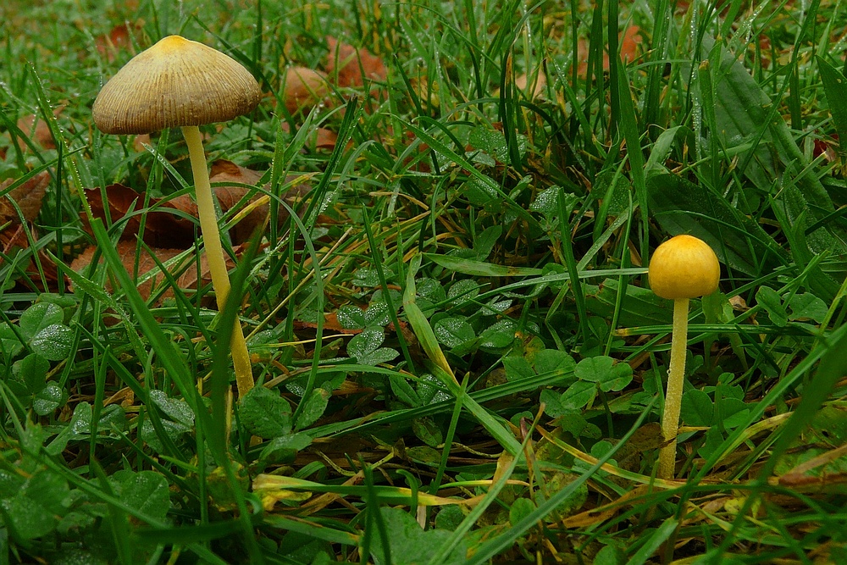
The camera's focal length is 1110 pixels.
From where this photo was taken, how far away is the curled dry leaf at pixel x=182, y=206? The depth is 0.274 m.
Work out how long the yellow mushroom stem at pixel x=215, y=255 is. Maybe 0.050 m.
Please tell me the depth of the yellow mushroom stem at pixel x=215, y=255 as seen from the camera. 0.205 m or so.
